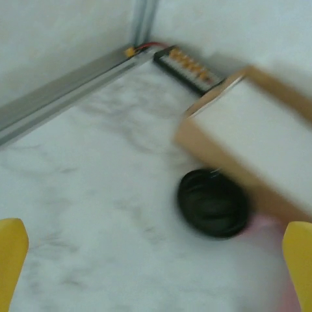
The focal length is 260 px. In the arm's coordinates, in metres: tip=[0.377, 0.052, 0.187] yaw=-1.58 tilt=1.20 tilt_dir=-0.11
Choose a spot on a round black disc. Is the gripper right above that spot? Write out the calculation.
Round black disc: pixel (213, 203)
Where the gripper would land: (102, 303)
Error right in the image: about 0.112 m
Error up in the image: about 0.106 m
Image right, in the arm's axes = (cos(yaw), sin(yaw)) = (cos(-1.58), sin(-1.58)) = (-0.009, -1.000)
Image up, in the arm's axes = (-sin(yaw), cos(yaw)) = (1.000, -0.009)
Move = error right * image right + error up * image up = 0.112 * (-0.009, -1.000) + 0.106 * (1.000, -0.009) = (0.105, -0.113) m
Goal = tip + move = (0.377, 0.052) + (0.105, -0.113) = (0.482, -0.061) m
Length of the move = sqrt(0.105^2 + (-0.113)^2) = 0.154 m
Lined up (within 0.02 m)? 0.154 >= 0.02, so no
